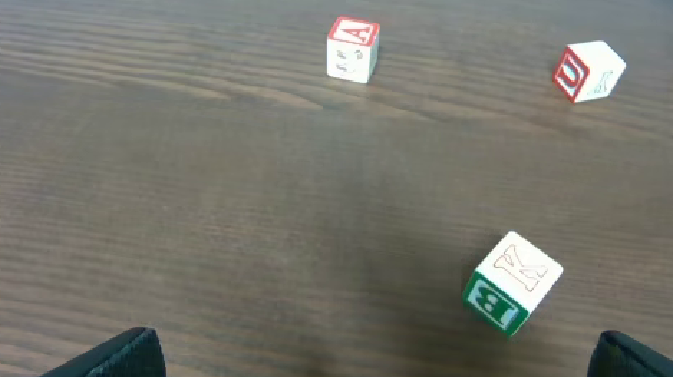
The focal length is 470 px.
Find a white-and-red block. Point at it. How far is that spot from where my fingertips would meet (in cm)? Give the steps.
Where the fingertips would meet: pixel (367, 354), depth ≈ 9.5 cm
White-and-red block: pixel (590, 68), depth ≈ 31.0 cm
Ahead = object depth − fingertip depth = 31.0 − 9.5 = 21.5 cm
Right of the fingertips ≈ 14.7 cm
Down from the fingertips ≈ -11.5 cm
Total distance = √(ahead² + right² + down²) = √(21.5² + 14.7² + (-11.5)²) = 28.5 cm
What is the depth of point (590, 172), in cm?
29.1
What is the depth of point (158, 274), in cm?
22.5
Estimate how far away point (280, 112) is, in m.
0.302
